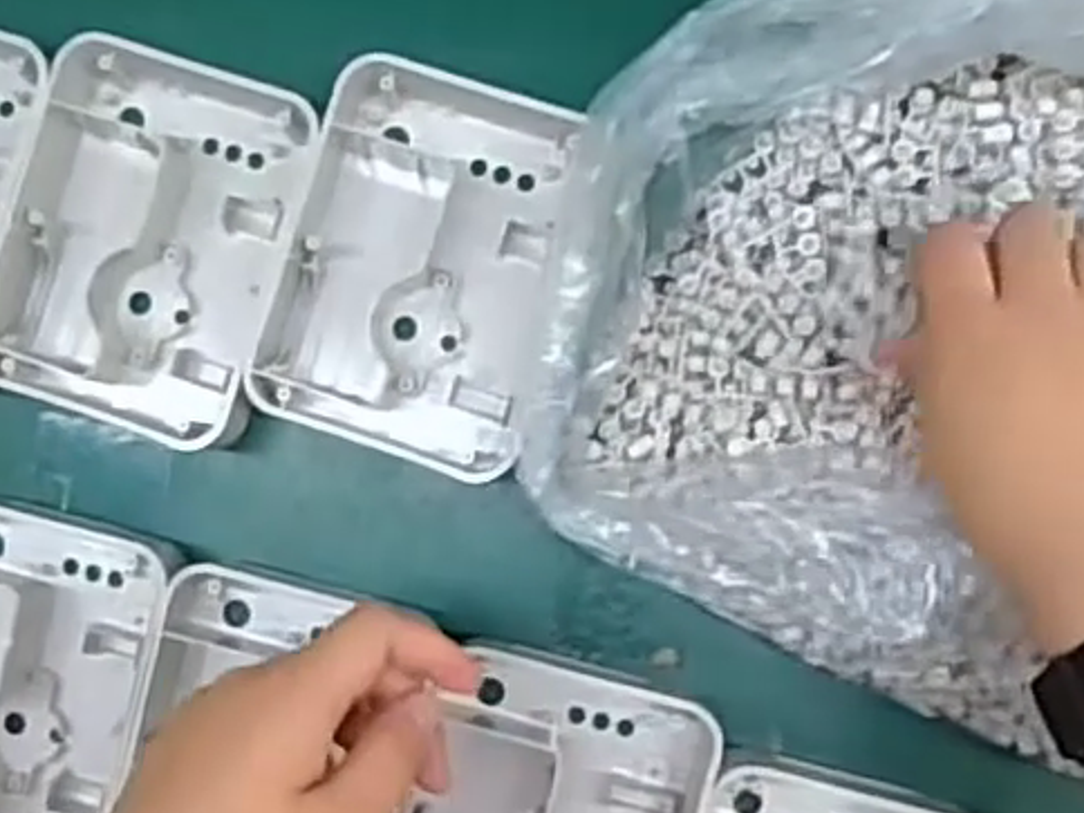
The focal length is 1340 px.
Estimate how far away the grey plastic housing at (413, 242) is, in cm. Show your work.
Endpoints: (483, 83), (375, 450)
Actual size: about 13.6 cm
Size in pixels = sqrt((483 - 375)^2 + (450 - 83)^2) = 383 px
Distance from the camera = focal length * actual size / size in pixels = 1340 * 13.6 / 383 = 47.6 cm
